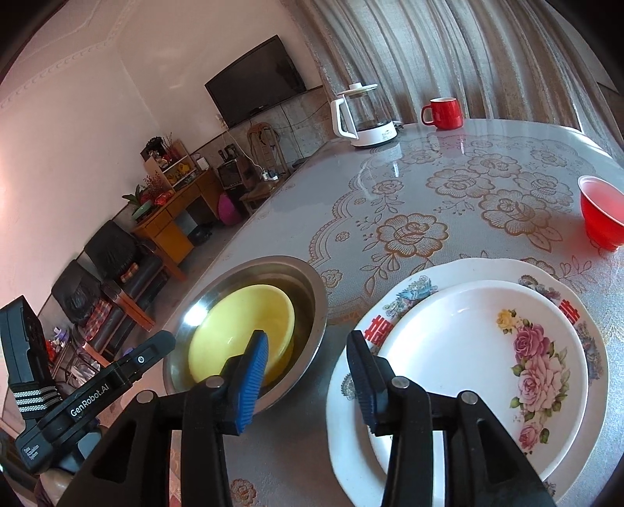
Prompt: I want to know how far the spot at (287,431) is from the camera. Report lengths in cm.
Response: 16.1 centimetres

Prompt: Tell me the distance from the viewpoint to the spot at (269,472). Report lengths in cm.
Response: 13.6 centimetres

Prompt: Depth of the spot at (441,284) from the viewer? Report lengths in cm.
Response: 15.8 centimetres

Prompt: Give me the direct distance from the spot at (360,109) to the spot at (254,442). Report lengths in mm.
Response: 673 millimetres

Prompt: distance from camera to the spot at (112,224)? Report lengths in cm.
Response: 198.6 centimetres

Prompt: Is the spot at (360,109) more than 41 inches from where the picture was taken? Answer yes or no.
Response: no

